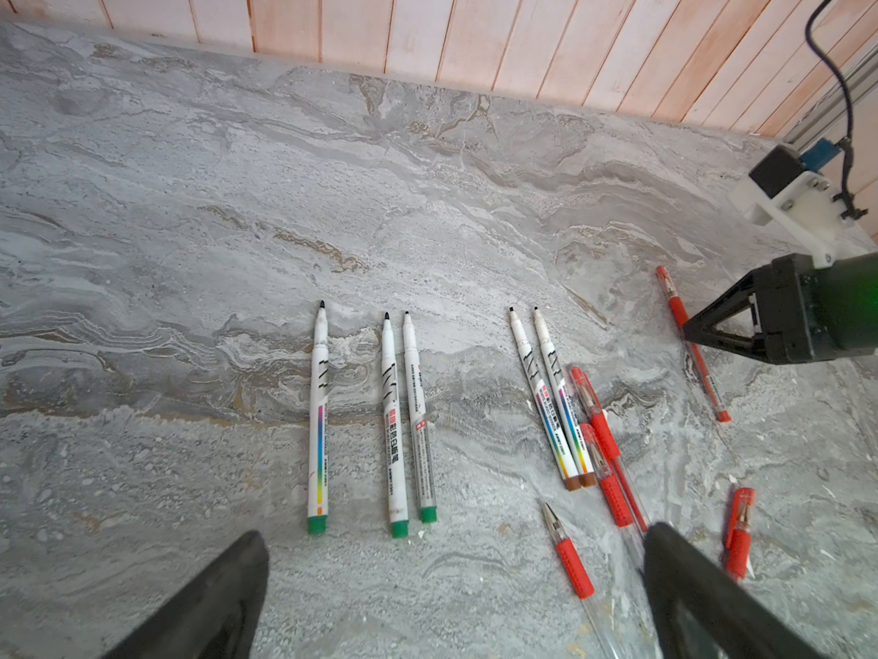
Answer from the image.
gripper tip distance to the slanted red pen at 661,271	14.6 in
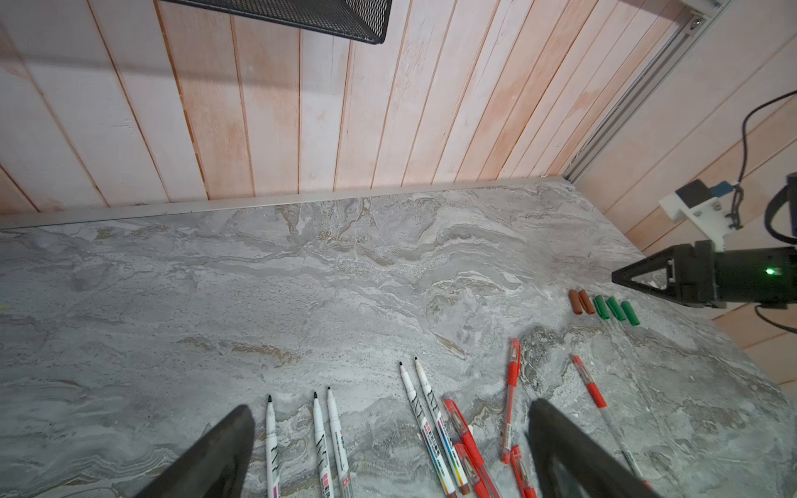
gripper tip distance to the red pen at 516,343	13.6 in
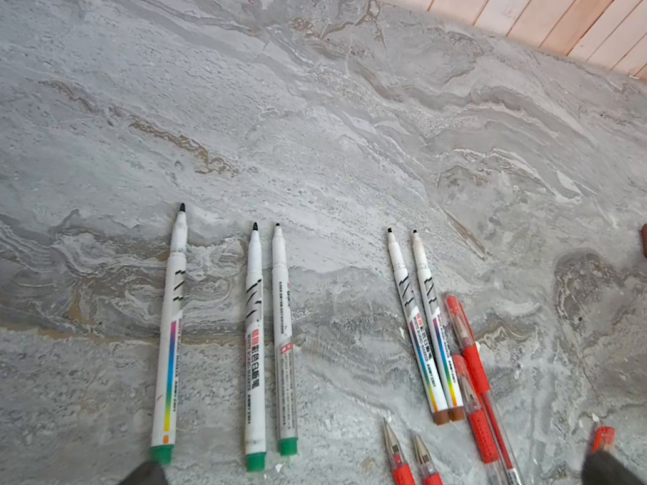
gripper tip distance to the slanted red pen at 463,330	8.5 in
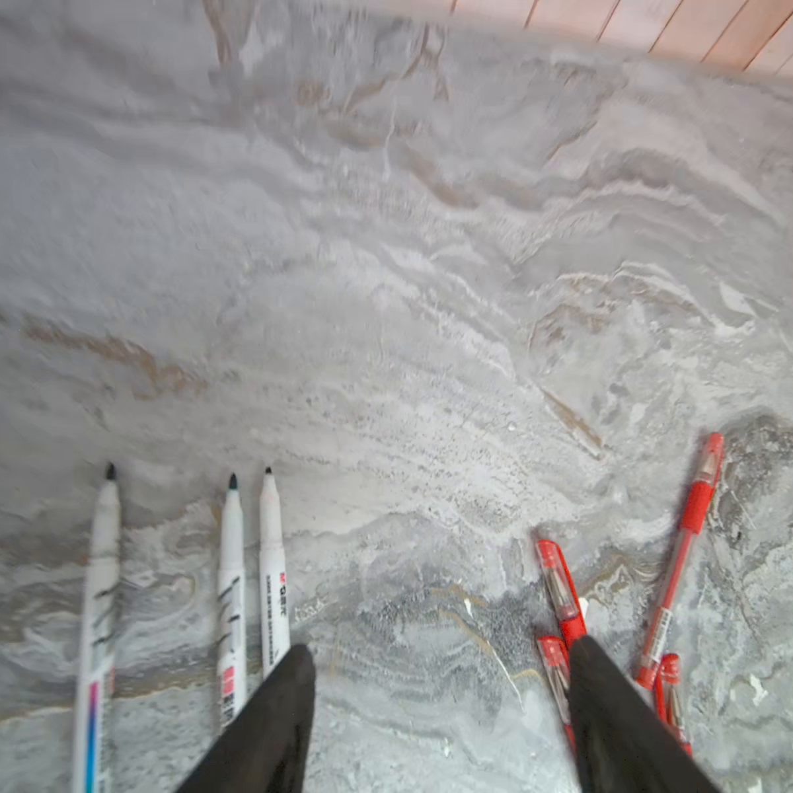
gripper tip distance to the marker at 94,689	5.6 in
